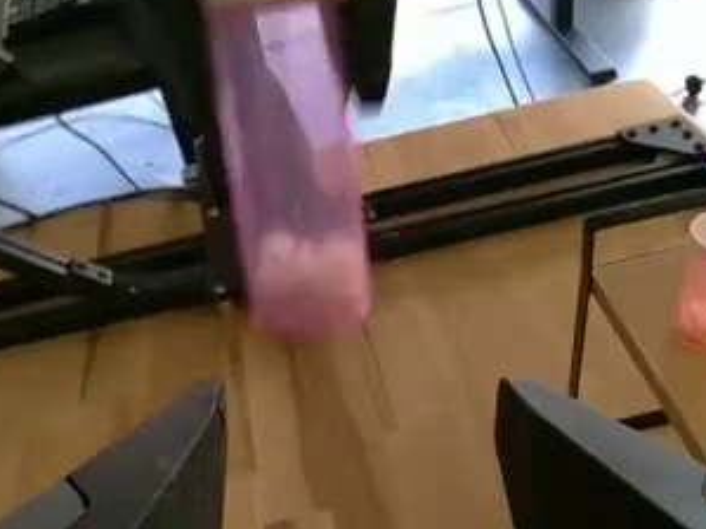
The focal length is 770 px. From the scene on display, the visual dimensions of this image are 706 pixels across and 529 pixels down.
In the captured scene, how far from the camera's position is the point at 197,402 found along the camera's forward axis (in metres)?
0.094

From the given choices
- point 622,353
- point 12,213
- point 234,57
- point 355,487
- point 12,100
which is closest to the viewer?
point 234,57

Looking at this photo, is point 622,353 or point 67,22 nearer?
point 622,353

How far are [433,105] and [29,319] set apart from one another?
1.957m

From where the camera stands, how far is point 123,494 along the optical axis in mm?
68

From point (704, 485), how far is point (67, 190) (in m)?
0.810

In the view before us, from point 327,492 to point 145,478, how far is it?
1.440 feet

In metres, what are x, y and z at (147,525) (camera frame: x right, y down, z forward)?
(-0.018, 0.022, 0.064)

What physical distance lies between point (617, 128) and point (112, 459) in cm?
74.3

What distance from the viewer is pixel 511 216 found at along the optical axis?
65.7 cm

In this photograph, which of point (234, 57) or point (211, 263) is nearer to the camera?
point (234, 57)

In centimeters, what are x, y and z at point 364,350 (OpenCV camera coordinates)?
(0.8, 6.5, 57.8)

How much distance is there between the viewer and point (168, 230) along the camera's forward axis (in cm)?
72.1

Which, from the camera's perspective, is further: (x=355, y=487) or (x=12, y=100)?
(x=12, y=100)

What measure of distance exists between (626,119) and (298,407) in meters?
0.441

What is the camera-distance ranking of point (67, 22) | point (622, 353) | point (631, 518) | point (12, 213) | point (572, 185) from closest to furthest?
point (631, 518) → point (622, 353) → point (572, 185) → point (12, 213) → point (67, 22)

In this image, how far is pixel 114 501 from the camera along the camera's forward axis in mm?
66

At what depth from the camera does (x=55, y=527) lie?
6.1 centimetres

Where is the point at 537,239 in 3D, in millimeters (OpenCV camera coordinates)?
(151, -20, 647)

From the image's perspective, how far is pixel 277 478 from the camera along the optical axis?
503mm

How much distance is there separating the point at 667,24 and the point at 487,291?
234.7 cm

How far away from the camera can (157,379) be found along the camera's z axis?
584 millimetres

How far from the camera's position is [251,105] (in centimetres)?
13.6
